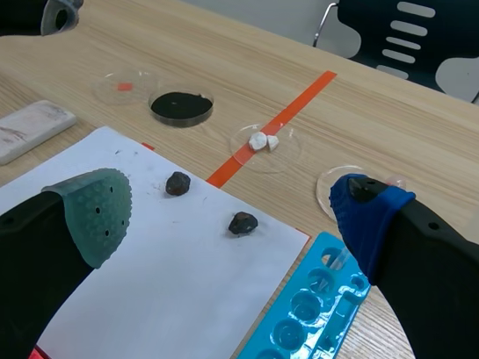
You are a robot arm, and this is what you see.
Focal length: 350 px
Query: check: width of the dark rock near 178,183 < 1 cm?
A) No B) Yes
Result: A
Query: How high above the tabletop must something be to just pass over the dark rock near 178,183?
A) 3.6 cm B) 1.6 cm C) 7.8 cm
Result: B
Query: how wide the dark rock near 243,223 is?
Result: 2.2 cm
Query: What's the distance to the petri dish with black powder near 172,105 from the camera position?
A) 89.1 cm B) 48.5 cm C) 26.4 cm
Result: B
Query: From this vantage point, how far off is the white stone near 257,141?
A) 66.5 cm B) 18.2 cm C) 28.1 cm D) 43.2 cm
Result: D
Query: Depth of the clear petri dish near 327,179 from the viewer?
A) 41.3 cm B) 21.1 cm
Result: A
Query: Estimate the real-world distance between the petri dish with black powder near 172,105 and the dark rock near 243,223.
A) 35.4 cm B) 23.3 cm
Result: B
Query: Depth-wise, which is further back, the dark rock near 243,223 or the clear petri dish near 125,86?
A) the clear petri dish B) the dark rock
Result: A
